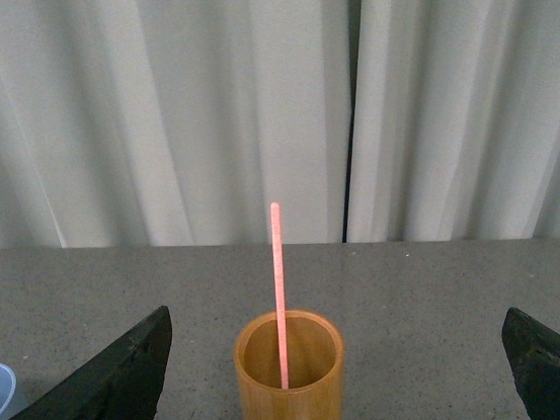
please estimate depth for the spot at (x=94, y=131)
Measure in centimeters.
It's 60.4cm away.

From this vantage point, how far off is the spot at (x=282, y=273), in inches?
I'd say 12.2in.

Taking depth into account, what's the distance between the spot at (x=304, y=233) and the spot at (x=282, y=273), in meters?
I'd say 0.337m.

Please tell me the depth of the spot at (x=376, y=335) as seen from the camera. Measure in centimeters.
46.6cm from the camera.

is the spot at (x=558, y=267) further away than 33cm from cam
Yes.

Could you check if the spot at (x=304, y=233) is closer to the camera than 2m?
Yes.

